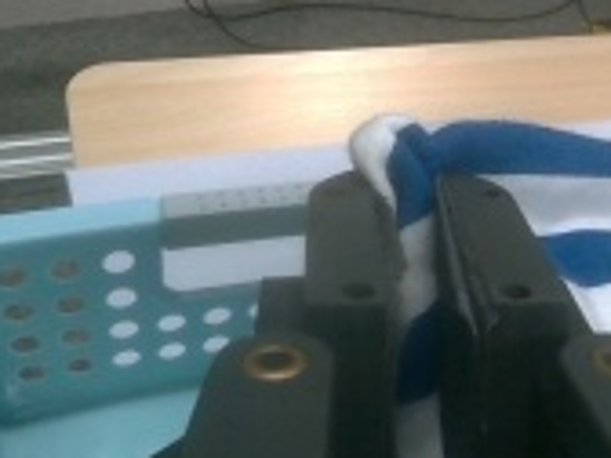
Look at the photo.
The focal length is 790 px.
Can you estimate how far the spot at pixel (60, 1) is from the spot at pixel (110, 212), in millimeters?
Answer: ~1369 mm
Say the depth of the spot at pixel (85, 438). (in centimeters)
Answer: ~26.8 cm
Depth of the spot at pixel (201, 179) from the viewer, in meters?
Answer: ~0.351 m
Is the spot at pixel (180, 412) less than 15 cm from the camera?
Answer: no
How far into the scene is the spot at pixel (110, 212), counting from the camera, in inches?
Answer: ~9.0 in
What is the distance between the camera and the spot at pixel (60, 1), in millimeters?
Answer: ~1469 mm
